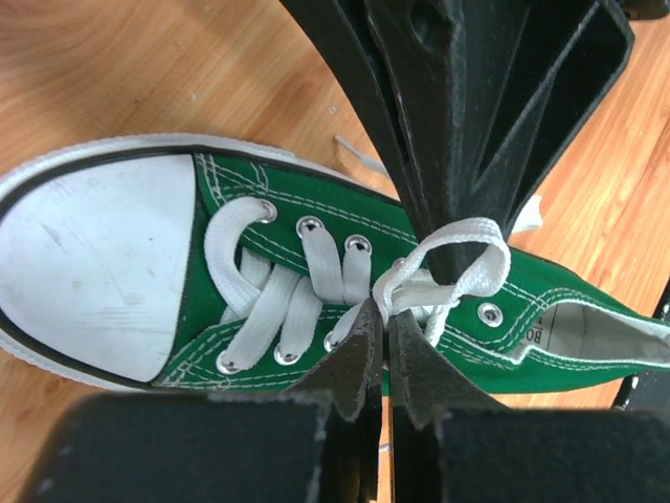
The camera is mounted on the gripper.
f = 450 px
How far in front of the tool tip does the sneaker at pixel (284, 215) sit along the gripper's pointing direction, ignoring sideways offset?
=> 2.4cm in the pointing direction.
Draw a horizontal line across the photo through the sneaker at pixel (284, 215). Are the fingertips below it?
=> Yes.
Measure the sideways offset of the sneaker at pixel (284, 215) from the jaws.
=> Roughly 3.4cm left for the sneaker at pixel (284, 215).
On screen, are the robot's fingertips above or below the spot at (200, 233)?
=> In the image, the robot's fingertips are below the spot at (200, 233).
